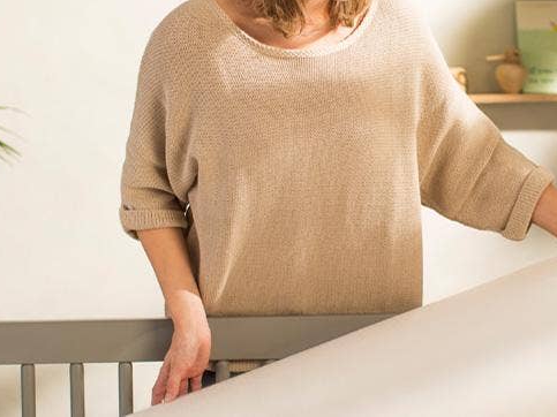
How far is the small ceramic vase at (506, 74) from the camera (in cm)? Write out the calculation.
Opposite edges: (503, 51), (519, 94)
Actual span ~ 10.9 cm
Apparent span = sqrt((519 - 503)**2 + (94 - 51)**2) = 46 px
Focal length ~ 1430 px
Distance from the camera = focal length * actual span / apparent span = 1430 * 10.9 / 46 = 338.8 cm
